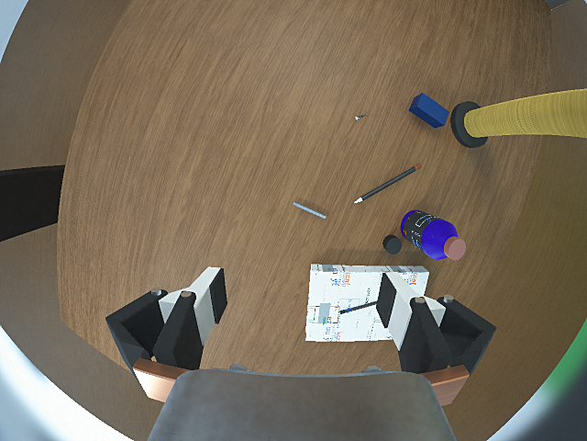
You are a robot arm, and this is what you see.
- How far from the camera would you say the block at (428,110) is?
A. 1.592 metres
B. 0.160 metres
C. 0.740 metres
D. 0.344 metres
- D. 0.344 metres
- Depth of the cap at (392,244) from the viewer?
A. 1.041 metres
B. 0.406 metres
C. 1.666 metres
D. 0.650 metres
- B. 0.406 metres
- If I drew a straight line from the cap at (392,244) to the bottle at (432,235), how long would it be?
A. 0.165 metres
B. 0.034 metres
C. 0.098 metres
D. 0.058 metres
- C. 0.098 metres
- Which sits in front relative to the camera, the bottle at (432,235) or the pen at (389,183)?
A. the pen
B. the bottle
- B. the bottle
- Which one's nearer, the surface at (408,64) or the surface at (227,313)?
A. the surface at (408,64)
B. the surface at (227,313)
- A. the surface at (408,64)
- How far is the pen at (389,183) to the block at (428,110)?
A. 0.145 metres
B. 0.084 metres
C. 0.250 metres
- A. 0.145 metres
